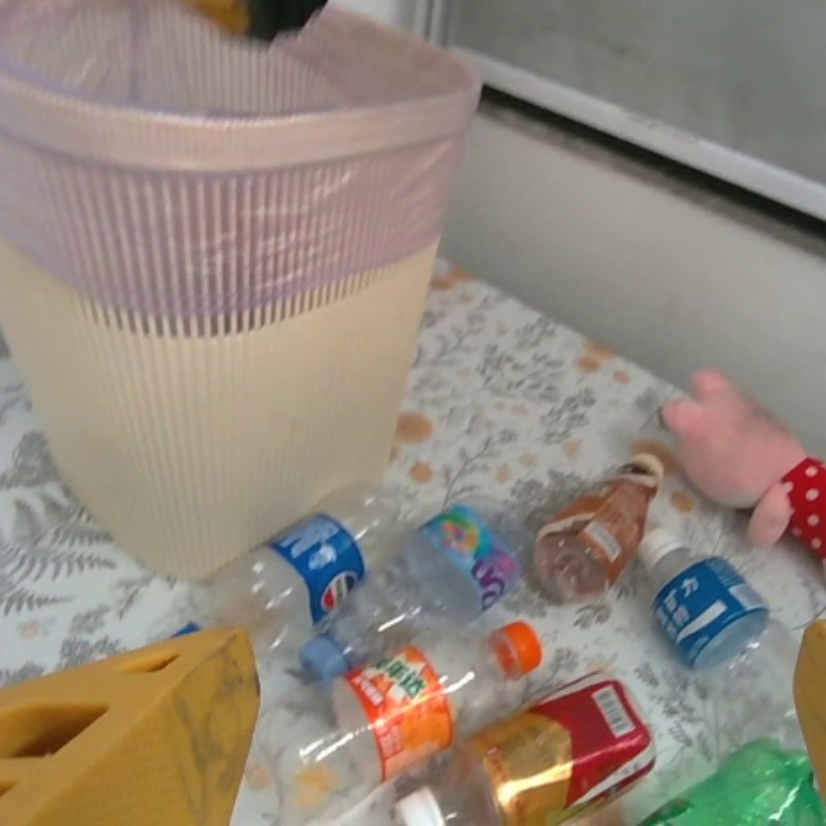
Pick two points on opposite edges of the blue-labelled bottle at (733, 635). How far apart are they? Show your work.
Real size ≈ 6.4 cm
Edges: (683, 662), (772, 616)
Apparent size = √((772 - 683)² + (662 - 616)²) = 100 px
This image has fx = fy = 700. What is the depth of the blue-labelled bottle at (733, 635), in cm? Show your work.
Depth = focal length × real size / apparent size = 700 × 6.4 / 100 = 44.8 cm
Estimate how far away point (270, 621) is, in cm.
40.8
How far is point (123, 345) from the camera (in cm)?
32.1
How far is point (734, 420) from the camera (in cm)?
57.2
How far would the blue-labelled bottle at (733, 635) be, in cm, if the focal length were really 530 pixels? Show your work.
Depth = focal length × real size / apparent size = 530 × 6.4 / 100 = 33.9 cm
